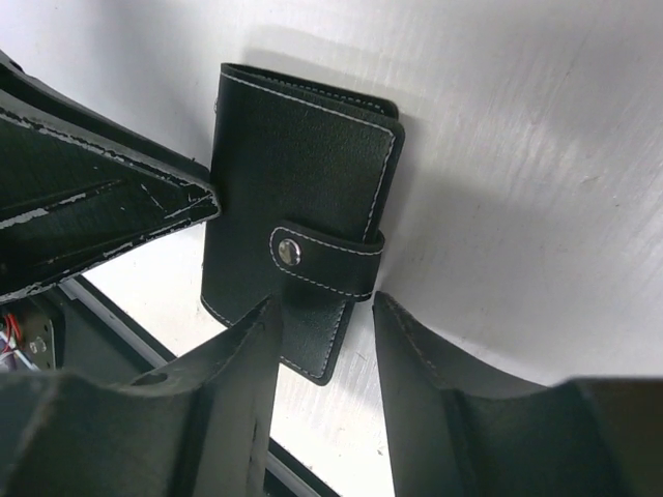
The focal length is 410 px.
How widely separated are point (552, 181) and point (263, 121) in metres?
0.092

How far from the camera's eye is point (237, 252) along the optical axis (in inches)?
6.45

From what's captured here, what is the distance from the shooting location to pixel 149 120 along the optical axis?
0.199m

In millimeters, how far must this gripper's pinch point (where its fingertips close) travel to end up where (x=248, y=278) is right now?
37

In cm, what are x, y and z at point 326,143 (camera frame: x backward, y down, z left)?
(-12.7, -3.5, 0.2)

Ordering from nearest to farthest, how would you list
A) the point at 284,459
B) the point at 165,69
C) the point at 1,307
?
the point at 165,69 → the point at 284,459 → the point at 1,307

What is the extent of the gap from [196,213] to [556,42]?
0.418 feet

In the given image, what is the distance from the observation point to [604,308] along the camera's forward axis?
113mm

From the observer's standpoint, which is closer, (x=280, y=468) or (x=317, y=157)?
(x=317, y=157)

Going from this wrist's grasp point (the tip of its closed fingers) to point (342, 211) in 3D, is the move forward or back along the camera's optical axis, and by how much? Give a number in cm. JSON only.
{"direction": "back", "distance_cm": 2.0}

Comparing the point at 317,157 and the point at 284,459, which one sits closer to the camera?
the point at 317,157

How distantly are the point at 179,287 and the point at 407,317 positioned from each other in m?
0.150

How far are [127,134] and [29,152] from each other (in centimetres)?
3.9

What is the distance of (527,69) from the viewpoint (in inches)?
4.26

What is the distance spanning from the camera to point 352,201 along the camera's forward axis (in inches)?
5.01

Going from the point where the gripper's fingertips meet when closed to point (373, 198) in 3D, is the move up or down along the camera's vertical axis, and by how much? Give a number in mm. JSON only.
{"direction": "up", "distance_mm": 35}

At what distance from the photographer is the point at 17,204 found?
0.127 m

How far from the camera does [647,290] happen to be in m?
0.106

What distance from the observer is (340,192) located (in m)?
0.129

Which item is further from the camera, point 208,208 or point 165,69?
point 165,69

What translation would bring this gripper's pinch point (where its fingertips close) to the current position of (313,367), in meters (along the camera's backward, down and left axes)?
(-0.010, 0.027, 0.006)

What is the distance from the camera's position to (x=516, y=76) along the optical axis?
0.361ft

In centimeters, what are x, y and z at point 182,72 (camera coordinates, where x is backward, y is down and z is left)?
(-17.9, -8.0, 6.7)

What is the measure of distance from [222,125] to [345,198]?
59 millimetres

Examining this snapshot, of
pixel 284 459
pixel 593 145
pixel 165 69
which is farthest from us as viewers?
pixel 284 459

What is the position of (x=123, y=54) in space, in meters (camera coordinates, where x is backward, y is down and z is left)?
(-0.197, -0.098, 0.103)
